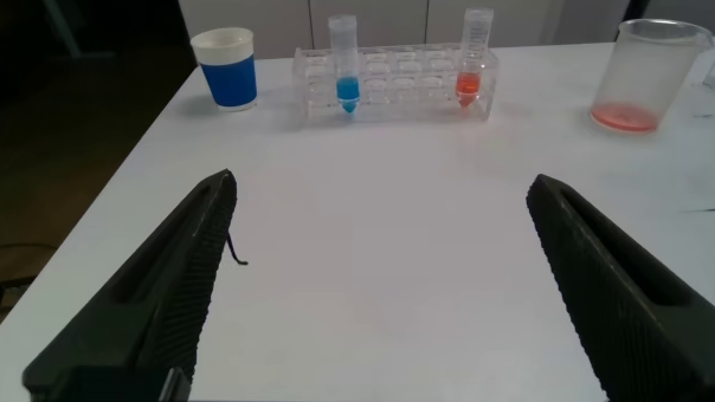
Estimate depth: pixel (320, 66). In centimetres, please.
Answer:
46.3
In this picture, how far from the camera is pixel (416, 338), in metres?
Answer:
0.265
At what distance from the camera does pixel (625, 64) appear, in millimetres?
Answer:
413
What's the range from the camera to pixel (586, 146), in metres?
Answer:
0.433
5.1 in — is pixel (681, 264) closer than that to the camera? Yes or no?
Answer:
No
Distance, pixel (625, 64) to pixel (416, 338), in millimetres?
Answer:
375
